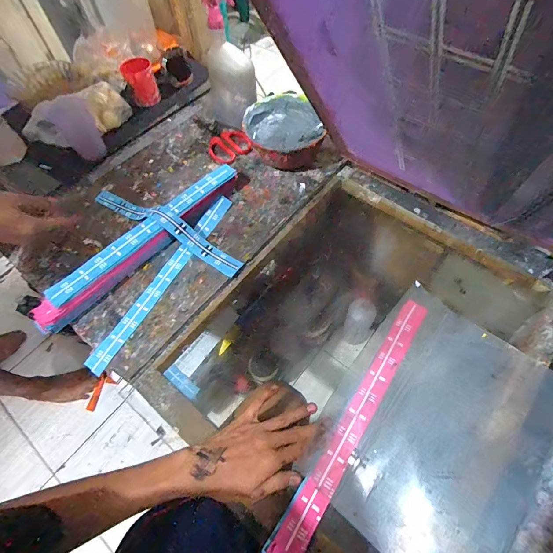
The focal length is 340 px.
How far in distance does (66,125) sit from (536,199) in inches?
36.98

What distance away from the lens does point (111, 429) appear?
49.5 centimetres

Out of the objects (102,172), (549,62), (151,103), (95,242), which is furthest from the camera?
(151,103)

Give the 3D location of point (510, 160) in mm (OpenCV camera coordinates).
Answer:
(390, -194, 560)

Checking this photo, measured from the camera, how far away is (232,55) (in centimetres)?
67.3

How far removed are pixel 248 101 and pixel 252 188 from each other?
201 millimetres

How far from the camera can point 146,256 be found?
1.998 ft

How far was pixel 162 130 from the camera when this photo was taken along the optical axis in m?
0.808

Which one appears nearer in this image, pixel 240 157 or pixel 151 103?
pixel 240 157

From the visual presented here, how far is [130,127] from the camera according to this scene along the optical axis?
812mm

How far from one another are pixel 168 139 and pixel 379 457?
0.761 metres

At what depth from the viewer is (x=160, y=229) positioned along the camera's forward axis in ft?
1.992

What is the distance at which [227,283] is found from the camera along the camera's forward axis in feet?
1.945

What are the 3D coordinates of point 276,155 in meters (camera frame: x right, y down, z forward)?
(0.001, -0.230, 0.640)

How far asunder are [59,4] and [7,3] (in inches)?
12.02

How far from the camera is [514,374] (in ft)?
1.647

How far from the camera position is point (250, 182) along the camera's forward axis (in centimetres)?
70.8

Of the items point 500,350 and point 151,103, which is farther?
point 151,103

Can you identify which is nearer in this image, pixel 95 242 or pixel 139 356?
pixel 139 356

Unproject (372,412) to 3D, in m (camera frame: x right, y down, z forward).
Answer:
(0.134, 0.190, 0.471)

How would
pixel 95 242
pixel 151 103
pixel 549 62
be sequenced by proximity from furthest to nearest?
pixel 151 103 > pixel 95 242 > pixel 549 62

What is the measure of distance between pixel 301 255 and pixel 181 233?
224 millimetres

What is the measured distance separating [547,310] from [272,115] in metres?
0.618
